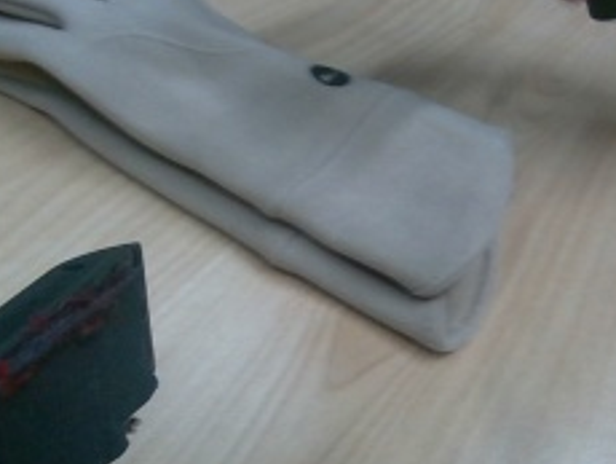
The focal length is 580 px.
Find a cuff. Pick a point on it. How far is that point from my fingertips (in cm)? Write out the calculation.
Where the fingertips would meet: pixel (411, 291), depth ~ 11.4 cm
Cuff: pixel (424, 264), depth ~ 16.5 cm
Ahead = object depth - fingertip depth = 16.5 - 11.4 = 5.1 cm
Right of the fingertips ~ 0.8 cm
Down from the fingertips ~ -0.4 cm
Straight-line distance = sqrt(ahead**2 + right**2 + down**2) = sqrt(5.1**2 + 0.8**2 + (-0.4)**2) = 5.2 cm
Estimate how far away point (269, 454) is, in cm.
13.8
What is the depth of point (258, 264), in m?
0.182
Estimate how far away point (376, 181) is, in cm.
18.1
